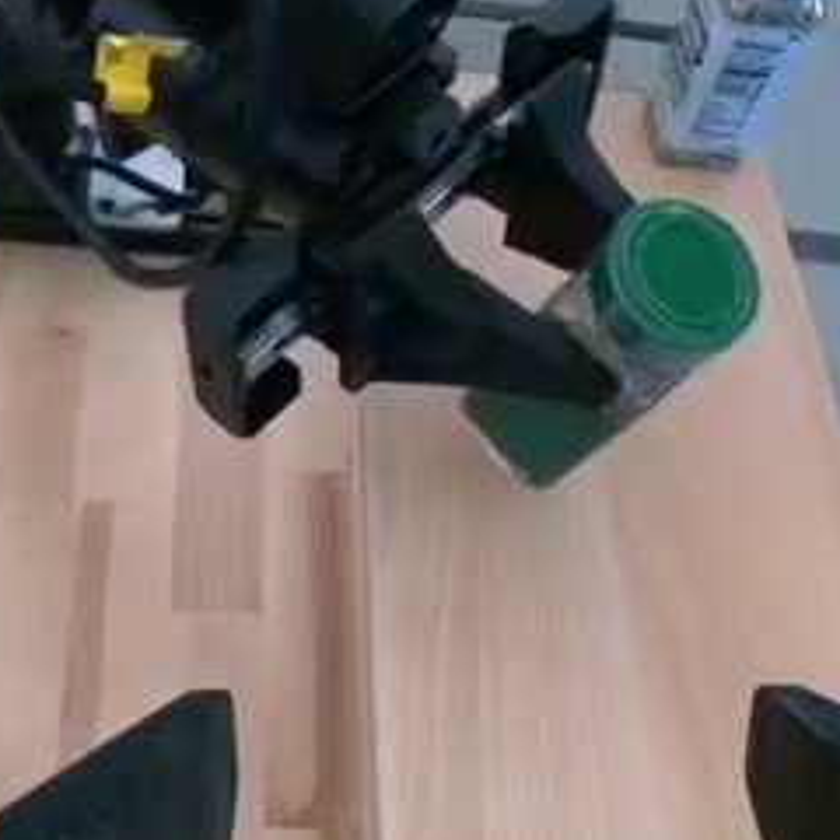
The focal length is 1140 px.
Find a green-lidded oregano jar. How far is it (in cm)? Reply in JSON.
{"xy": [656, 306], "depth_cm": 29.9}
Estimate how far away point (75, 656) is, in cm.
50.4
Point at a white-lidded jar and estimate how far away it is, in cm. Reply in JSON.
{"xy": [757, 1], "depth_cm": 45.2}
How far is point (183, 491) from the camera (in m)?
0.555
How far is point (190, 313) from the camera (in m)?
0.301
